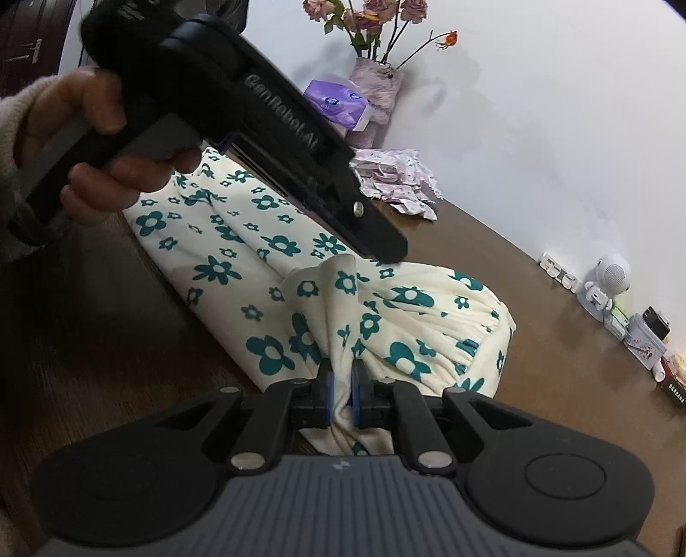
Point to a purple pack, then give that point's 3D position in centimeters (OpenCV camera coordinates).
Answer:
(335, 103), at (-1.6, -38.0, 57.2)

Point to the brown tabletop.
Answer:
[536,309]

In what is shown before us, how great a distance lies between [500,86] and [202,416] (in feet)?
2.603

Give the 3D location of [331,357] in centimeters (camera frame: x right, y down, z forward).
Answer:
(-0.5, 2.9, 14.0)

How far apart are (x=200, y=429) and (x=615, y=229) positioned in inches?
29.81

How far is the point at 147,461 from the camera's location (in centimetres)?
4.9

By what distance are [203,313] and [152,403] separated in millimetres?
64

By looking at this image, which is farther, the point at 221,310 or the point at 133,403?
the point at 221,310

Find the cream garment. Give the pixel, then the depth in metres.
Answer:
[266, 257], 0.240 metres

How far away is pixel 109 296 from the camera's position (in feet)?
0.543

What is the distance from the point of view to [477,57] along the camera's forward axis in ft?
1.826

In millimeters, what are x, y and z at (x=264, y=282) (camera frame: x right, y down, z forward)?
(-54, -6, 218)

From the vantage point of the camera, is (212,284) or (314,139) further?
(212,284)

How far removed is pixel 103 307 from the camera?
0.158 m

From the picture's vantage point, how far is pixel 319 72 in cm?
83.4

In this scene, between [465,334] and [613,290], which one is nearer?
[465,334]

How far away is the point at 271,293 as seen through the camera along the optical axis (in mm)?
210

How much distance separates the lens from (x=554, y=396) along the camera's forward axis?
0.812 ft

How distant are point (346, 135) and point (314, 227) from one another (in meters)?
0.472

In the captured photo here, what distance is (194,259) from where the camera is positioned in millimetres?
205
